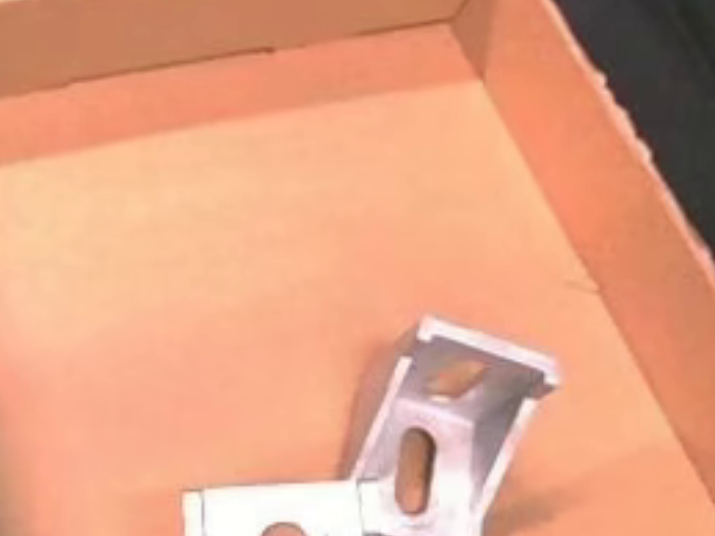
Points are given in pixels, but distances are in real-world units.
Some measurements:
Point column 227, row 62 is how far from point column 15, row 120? That's roughly 0.067 meters.
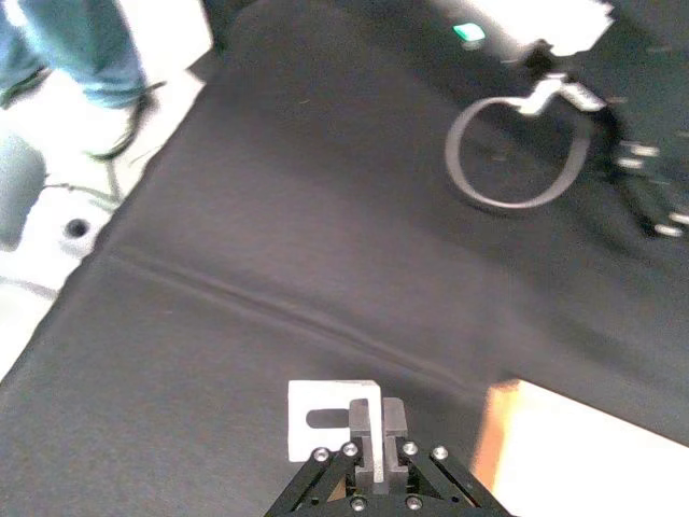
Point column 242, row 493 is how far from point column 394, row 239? That's roughly 0.182 meters.
